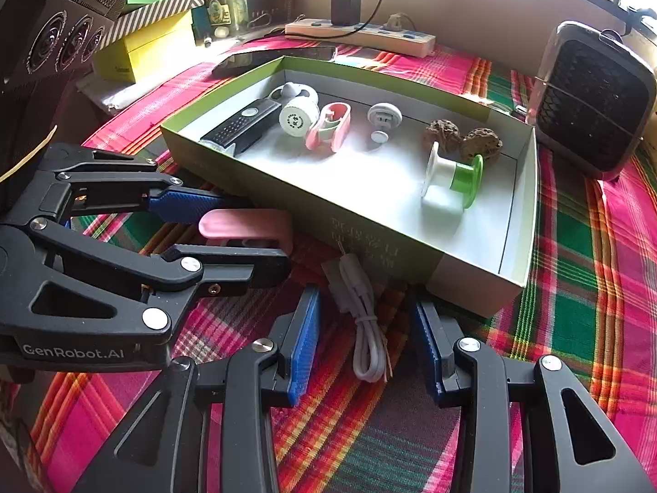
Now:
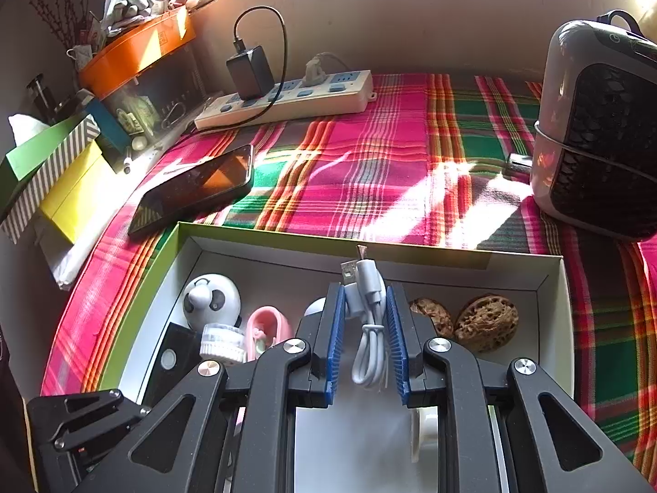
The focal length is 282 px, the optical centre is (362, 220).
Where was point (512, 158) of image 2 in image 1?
[518, 107]
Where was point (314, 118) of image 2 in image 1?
[385, 50]
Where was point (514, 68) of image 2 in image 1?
hidden
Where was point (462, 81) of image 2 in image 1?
[500, 68]
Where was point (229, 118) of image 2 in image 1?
[317, 31]
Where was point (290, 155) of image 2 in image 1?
[364, 61]
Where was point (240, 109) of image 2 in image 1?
[329, 28]
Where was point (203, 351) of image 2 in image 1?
[288, 106]
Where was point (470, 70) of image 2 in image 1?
[509, 66]
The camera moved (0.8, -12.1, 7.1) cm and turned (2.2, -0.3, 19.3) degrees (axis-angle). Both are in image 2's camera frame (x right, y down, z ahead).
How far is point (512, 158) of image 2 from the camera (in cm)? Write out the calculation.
Same point in image 1: (518, 107)
Lens distortion: too large to triangulate
Depth ~ 20.1 cm
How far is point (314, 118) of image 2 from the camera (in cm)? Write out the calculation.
Same point in image 1: (385, 50)
Lens distortion: too large to triangulate
Depth ~ 30.7 cm
